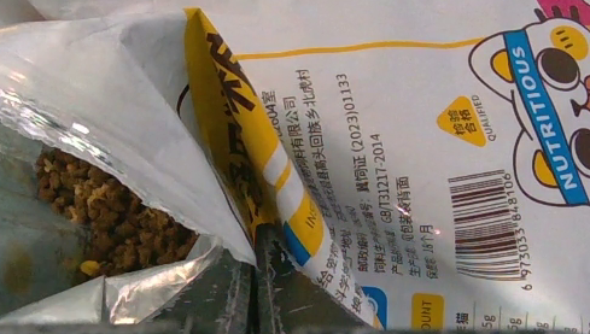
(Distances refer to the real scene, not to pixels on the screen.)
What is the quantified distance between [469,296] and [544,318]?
21 mm

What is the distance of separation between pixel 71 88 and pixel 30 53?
12mm

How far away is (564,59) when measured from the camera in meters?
0.153

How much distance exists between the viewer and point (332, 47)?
5.46 inches

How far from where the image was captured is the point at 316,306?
0.086 metres

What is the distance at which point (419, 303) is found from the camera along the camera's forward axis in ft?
0.465

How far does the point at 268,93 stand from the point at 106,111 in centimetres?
4.5

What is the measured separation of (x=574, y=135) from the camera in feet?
0.493

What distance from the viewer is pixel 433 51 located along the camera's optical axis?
0.479ft

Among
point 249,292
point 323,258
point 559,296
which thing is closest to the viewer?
point 249,292

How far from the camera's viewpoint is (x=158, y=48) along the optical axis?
108mm

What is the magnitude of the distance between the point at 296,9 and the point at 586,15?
0.288ft

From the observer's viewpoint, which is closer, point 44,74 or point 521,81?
point 44,74

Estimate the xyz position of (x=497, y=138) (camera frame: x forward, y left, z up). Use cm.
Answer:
(14.3, -5.4, 0.8)

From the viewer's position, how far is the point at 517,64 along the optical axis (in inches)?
5.89

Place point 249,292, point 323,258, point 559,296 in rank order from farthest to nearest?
point 559,296
point 323,258
point 249,292

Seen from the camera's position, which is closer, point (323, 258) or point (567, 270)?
point (323, 258)

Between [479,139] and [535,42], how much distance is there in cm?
3.6

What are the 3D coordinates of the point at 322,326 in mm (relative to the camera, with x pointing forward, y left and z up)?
(78, -4, -24)

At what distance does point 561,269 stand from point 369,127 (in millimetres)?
65

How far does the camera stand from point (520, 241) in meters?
0.141

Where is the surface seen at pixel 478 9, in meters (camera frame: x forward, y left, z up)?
(0.155, -0.053, 0.046)

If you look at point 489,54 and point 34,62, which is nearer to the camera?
point 34,62
